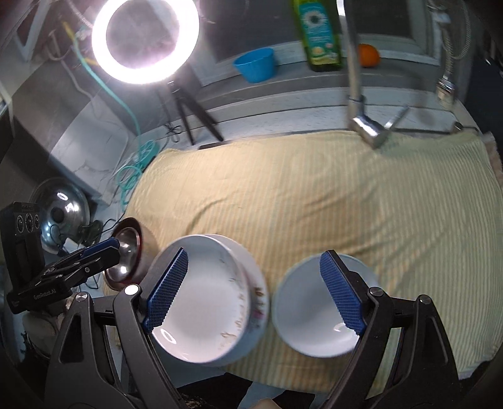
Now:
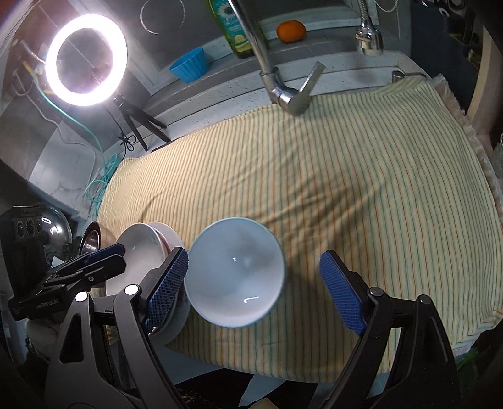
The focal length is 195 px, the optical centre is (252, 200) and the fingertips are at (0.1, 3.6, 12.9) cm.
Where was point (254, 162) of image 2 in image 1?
[336, 190]
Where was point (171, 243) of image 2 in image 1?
[241, 263]
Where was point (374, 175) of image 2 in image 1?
[437, 223]
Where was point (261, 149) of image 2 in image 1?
[343, 178]
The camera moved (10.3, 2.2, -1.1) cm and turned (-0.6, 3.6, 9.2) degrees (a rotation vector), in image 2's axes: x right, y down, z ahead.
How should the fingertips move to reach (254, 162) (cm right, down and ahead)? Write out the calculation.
Match in image 1: (336, 190)
Lens distortion: too large to triangulate
Depth by eye: about 29.8 cm
Right of the camera = (x - centre x) * depth / focal length = (254 - 252) * 29.8 / 195 = 0.3 cm
Down from the camera = (y - centre y) * depth / focal length = (162 - 200) * 29.8 / 195 = -5.8 cm
Offset = (right, down, depth) - fingertips = (0.3, -5.8, 29.8) - (0.1, 3.6, 12.9) = (0.2, -9.4, 16.9) cm
Would closing now pinch that exact spot? no
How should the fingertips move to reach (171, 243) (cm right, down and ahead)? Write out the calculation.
Match in image 1: (241, 263)
Lens distortion: too large to triangulate
Depth by eye: about 24.7 cm
Right of the camera: about -11.2 cm
Down from the camera: about 6.0 cm
Offset = (right, down, depth) - fingertips = (-11.2, 6.0, 24.7) - (0.1, 3.6, 12.9) = (-11.3, 2.4, 11.8) cm
Would closing now pinch that exact spot? no
